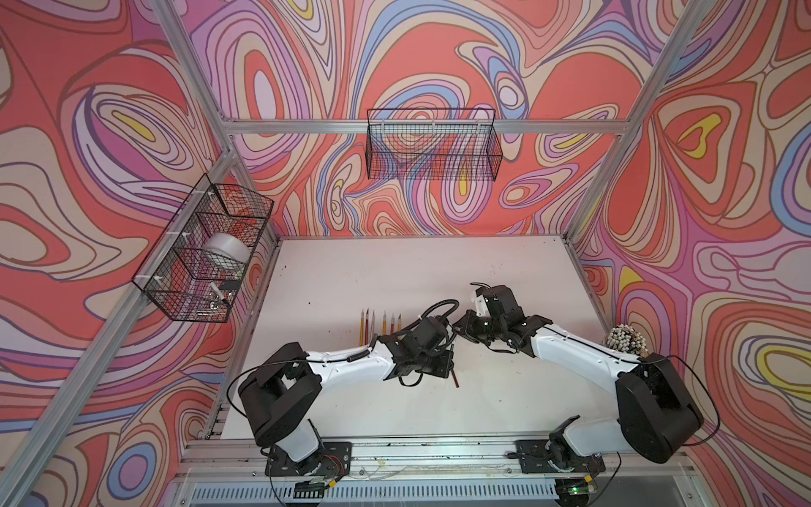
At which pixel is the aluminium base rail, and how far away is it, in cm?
(464, 466), 74.1 cm
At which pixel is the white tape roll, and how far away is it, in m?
(225, 248), 0.757 m
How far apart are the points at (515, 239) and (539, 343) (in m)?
0.715
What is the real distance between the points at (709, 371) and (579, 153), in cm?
69.0
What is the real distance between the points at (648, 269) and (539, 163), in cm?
45.5
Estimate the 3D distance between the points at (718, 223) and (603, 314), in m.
0.473
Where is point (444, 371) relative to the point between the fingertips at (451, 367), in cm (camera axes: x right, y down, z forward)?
-3.2, -2.2, -9.9
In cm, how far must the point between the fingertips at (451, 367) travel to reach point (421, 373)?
12.9
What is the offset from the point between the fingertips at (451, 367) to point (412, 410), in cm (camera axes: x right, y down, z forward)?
-10.6, 11.1, -1.1
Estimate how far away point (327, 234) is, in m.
1.257
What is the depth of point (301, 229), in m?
1.232
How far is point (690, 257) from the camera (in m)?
0.727
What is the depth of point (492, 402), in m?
0.842
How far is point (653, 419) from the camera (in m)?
0.425
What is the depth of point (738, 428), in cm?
62.8
